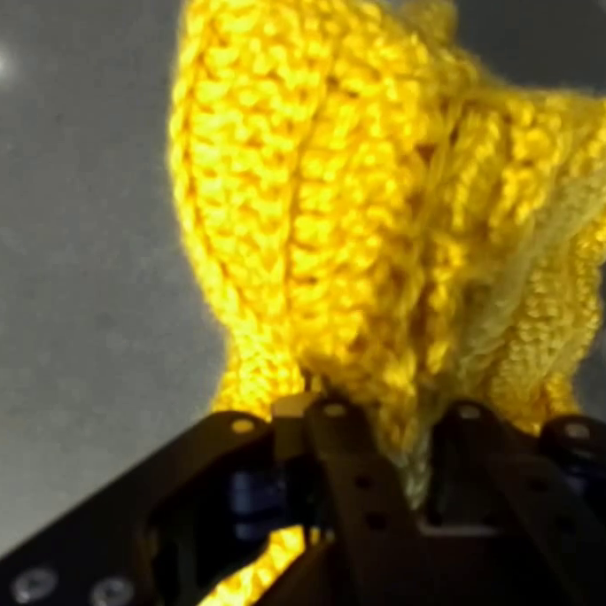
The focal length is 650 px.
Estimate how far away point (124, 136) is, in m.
0.291
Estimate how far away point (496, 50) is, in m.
0.227
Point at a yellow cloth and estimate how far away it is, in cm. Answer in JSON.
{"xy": [413, 198], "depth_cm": 12.8}
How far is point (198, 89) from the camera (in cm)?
14.2
